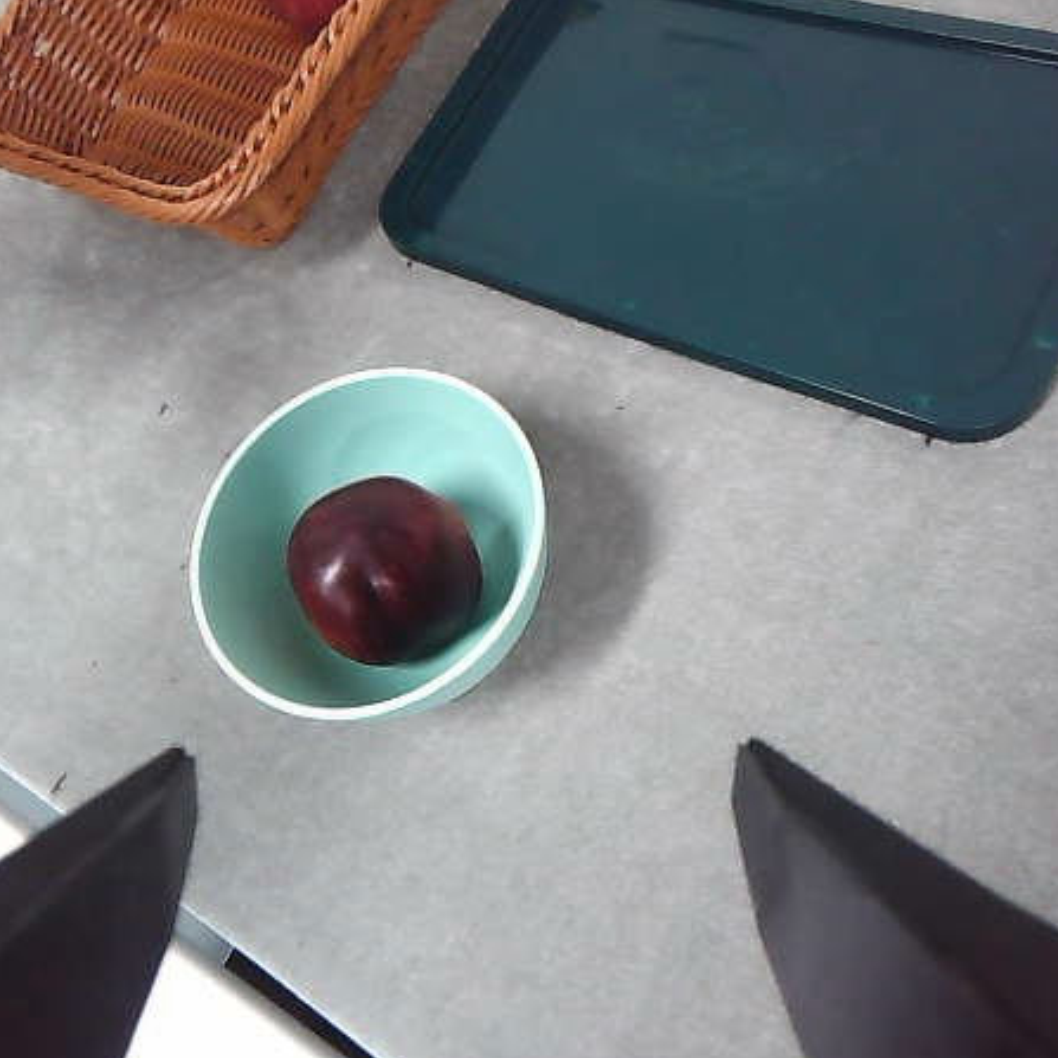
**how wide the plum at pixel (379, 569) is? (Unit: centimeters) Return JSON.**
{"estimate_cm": 6.0}

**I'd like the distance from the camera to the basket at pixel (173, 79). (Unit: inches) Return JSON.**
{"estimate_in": 21.0}

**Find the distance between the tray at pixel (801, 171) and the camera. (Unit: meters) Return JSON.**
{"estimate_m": 0.399}

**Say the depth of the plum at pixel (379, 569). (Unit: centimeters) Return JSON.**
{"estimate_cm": 32.7}

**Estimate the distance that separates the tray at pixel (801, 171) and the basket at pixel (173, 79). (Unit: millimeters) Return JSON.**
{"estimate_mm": 314}

